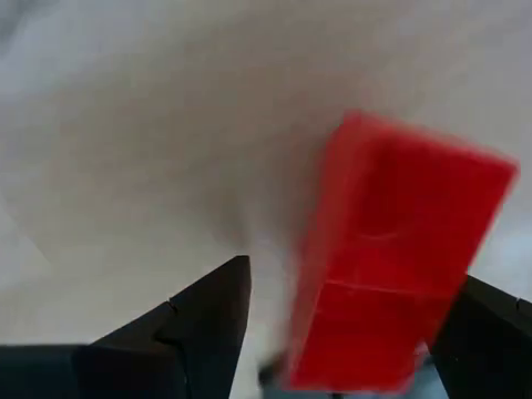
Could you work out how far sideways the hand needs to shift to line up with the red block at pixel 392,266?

Right 12 millimeters

